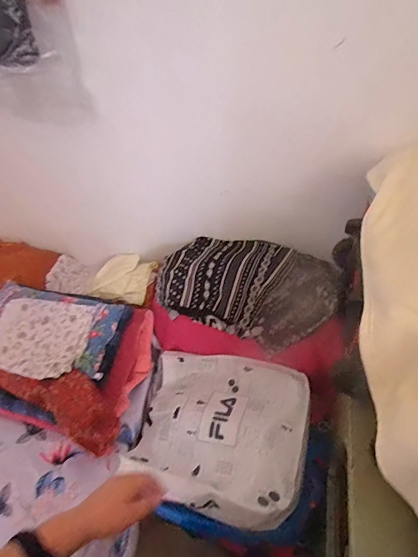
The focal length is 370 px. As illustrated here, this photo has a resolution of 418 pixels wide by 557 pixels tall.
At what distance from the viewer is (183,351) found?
1091 mm

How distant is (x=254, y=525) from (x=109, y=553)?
0.403 meters

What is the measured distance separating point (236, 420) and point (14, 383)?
56.1 centimetres

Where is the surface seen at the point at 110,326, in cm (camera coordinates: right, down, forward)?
(-25.9, 12.7, 98.0)

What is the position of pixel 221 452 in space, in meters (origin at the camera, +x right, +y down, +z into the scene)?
(0.028, 0.388, 0.833)

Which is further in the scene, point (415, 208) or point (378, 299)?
point (415, 208)

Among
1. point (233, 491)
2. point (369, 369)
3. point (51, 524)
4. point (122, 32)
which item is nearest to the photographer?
point (51, 524)

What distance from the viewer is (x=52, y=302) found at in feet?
3.361

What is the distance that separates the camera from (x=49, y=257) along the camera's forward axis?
134.4 centimetres

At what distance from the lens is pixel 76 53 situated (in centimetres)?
82.4

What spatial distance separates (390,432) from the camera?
1.723ft

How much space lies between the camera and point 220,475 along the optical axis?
80.3cm

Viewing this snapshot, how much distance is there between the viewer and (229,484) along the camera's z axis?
0.785m

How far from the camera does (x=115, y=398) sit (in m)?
0.937

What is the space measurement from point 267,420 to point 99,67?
3.055ft

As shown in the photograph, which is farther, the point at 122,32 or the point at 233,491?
the point at 122,32

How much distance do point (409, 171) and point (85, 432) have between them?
876mm

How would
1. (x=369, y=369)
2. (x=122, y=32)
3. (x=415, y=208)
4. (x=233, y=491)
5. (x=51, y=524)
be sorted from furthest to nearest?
(x=122, y=32) → (x=233, y=491) → (x=415, y=208) → (x=369, y=369) → (x=51, y=524)

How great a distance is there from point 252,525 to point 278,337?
1.362ft

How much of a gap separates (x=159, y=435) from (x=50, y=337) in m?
0.379

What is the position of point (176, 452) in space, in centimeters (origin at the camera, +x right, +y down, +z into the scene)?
(-7.5, 40.7, 87.4)

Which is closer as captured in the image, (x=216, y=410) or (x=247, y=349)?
(x=216, y=410)

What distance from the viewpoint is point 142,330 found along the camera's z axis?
1.060 meters
